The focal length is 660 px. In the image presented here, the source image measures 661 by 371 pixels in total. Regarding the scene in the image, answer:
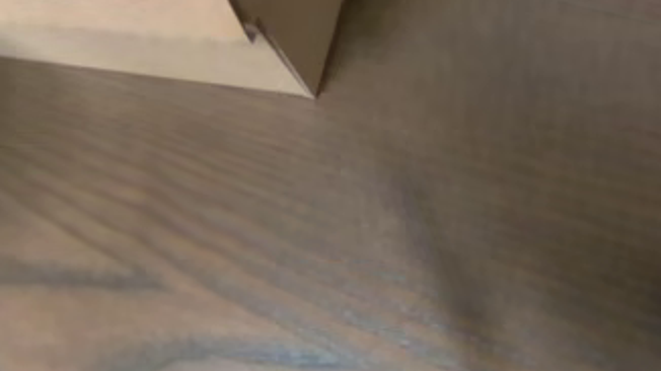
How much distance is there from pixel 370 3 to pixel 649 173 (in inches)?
4.58

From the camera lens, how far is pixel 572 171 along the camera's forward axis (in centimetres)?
22.1

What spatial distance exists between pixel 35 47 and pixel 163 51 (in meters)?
0.077

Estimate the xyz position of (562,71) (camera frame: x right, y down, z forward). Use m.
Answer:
(0.077, -0.038, 0.232)

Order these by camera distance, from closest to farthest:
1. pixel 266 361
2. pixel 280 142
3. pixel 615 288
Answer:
pixel 615 288 → pixel 266 361 → pixel 280 142

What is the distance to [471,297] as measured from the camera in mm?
217

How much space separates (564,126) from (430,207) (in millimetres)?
51

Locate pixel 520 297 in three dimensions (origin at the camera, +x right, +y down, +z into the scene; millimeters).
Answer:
(60, 36, 213)

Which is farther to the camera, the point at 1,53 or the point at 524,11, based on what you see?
the point at 1,53

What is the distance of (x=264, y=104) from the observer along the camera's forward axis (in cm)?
25.9

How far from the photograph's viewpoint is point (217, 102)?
26.6 cm

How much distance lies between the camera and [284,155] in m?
0.250

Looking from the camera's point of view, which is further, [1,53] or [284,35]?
[1,53]

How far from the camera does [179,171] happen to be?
261mm

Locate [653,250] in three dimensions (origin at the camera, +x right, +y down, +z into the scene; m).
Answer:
(0.097, 0.020, 0.207)

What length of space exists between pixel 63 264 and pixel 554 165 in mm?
192

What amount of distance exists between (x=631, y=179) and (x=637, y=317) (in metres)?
0.043

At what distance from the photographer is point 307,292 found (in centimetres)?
23.2

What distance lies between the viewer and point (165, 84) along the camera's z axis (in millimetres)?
275

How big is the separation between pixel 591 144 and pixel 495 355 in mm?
75

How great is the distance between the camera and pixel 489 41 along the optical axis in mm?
242

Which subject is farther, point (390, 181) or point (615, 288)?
point (390, 181)

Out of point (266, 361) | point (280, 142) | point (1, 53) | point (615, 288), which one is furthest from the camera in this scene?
point (1, 53)
